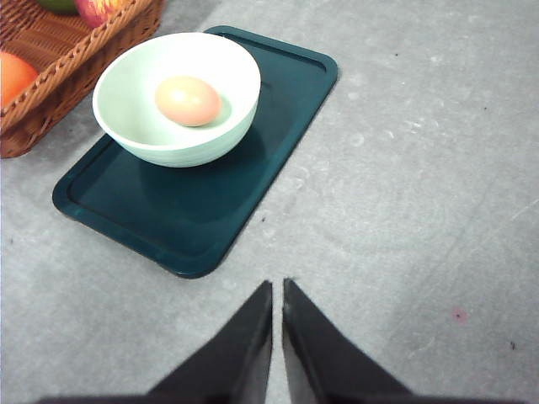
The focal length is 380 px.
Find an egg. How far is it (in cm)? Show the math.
Position in the image: (186, 98)
Edge pixels: (155, 101), (221, 101)
Span in the image = 221 - 155 = 66 px
True span ≈ 5.7 cm
Depth = focal length * true span / span in the image = 380 * 5.7 / 66 = 32.8 cm
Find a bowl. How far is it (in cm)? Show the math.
Position in the image: (126, 111)
Edge pixels: (93, 100), (258, 100)
Span in the image = 258 - 93 = 165 px
True span ≈ 12.9 cm
Depth = focal length * true span / span in the image = 380 * 12.9 / 165 = 29.7 cm
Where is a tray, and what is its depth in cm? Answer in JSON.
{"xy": [180, 216], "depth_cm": 31.2}
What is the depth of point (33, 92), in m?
0.31
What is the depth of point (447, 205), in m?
0.31
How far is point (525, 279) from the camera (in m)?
0.28
